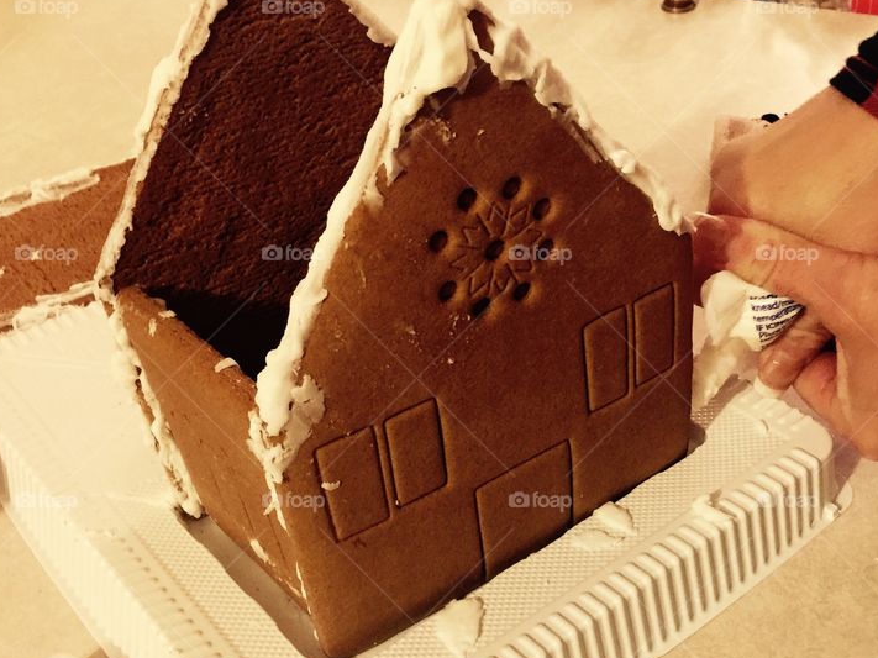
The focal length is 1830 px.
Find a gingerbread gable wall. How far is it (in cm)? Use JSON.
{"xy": [487, 361], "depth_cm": 51.8}
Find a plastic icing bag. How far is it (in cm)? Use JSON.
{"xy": [736, 330], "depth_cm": 59.6}
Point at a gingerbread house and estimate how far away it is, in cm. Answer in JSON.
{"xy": [389, 294], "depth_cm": 48.8}
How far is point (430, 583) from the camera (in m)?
0.55
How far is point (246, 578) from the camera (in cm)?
57.6
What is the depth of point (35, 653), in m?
0.60
